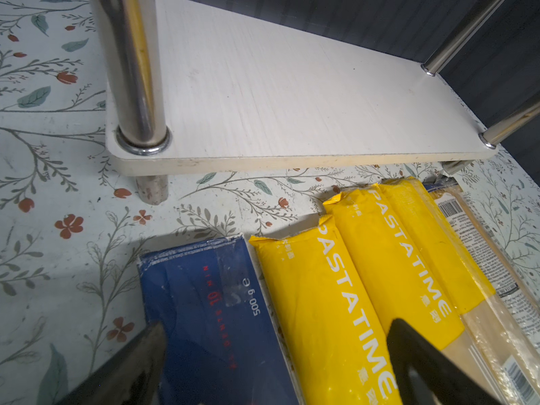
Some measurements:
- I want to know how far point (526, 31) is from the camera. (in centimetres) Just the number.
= 52.5
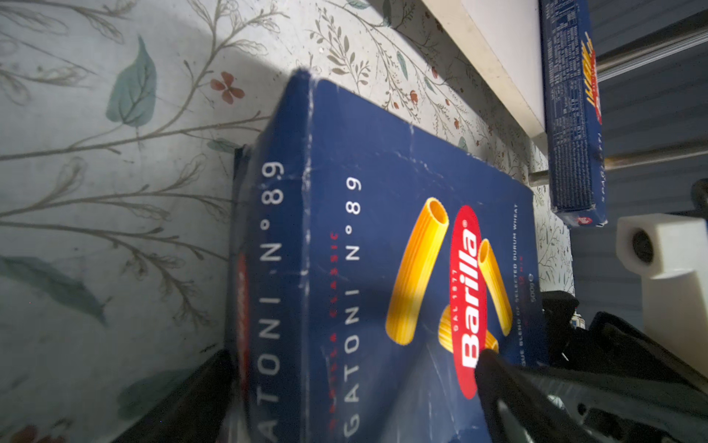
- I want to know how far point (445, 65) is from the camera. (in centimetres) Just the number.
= 26.7
